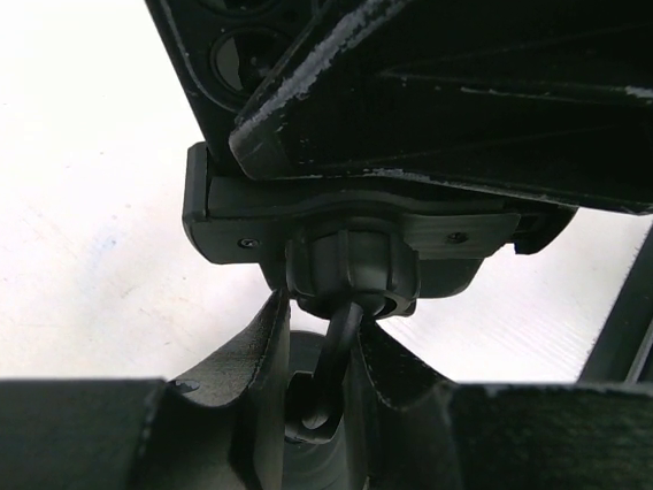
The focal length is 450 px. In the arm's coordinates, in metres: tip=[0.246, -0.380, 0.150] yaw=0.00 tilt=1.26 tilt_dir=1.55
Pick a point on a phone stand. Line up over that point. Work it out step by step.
Phone stand: pixel (351, 265)
Where the gripper would land: (315, 300)
Gap right in the image ≈ 0.005 m
Gap up in the image ≈ -0.005 m, ignoring height (the point only appears above the landing spot because of the viewpoint)
Image right, in the arm's axes = (cos(yaw), sin(yaw)) = (cos(0.00), sin(0.00)) = (1.000, 0.000)
Image up, in the arm's axes = (-sin(yaw), cos(yaw)) = (0.000, 1.000)
Move = gap right × image right + gap up × image up = 0.005 × (1.000, 0.000) + (-0.005) × (0.000, 1.000) = (0.005, -0.005) m
Goal = tip + move = (0.246, -0.380) + (0.005, -0.005) = (0.251, -0.385) m
Length of the move = √(0.005² + (-0.005)²) = 0.007 m
Lined up before moving (within 0.02 m)? 0.007 < 0.02, so yes
